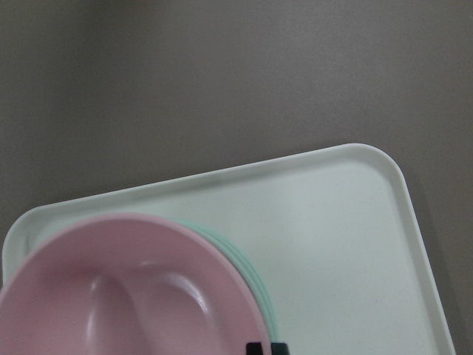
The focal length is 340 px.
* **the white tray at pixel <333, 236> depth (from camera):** 0.251 metres
